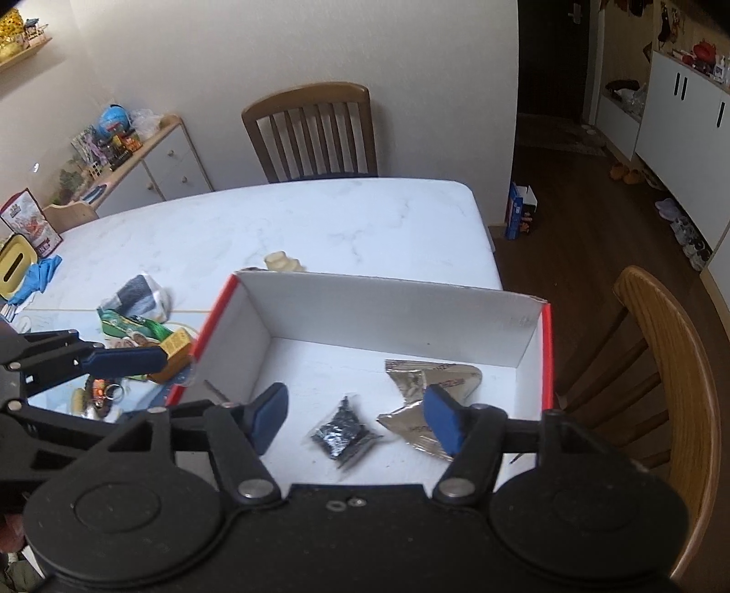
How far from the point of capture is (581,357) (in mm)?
509

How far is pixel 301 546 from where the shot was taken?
0.140ft

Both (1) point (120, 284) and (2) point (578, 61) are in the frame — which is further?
(2) point (578, 61)

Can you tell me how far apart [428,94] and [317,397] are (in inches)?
43.34

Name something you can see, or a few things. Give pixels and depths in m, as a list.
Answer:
- small yellow-orange carton [176,349]: 0.366 m
- white marble table [297,219]: 0.522 m
- green printed packet [132,326]: 0.390 m
- crumpled silver-brown foil pouch [450,378]: 0.283 m

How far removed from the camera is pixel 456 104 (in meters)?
1.003

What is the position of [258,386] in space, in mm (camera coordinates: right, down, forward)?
(-109, 81, 352)

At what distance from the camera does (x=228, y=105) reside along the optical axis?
3.481 ft

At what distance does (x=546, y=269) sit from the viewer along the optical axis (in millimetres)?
1320

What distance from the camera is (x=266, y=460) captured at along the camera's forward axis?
300 millimetres

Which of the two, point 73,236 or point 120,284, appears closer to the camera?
point 120,284

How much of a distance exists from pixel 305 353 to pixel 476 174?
1.177m

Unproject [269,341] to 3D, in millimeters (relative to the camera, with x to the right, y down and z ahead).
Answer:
(-102, 35, 382)

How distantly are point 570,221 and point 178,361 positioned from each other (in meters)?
1.814

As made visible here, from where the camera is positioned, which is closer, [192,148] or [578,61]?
[192,148]

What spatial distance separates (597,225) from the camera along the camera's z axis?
144.3 centimetres

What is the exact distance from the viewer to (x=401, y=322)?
30.6 centimetres

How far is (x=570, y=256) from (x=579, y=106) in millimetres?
1814
